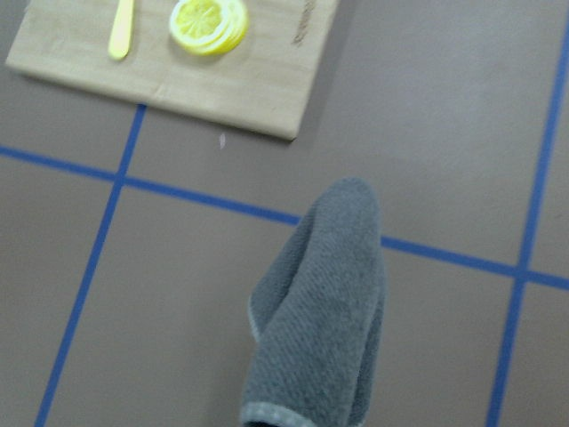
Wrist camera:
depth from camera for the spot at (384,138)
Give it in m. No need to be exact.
0.40 m

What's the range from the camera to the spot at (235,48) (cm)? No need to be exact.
41 cm

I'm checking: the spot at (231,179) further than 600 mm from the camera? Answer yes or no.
no

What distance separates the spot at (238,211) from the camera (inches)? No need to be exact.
16 in

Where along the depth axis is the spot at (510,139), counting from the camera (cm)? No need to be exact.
38 cm

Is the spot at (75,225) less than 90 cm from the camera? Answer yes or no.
yes

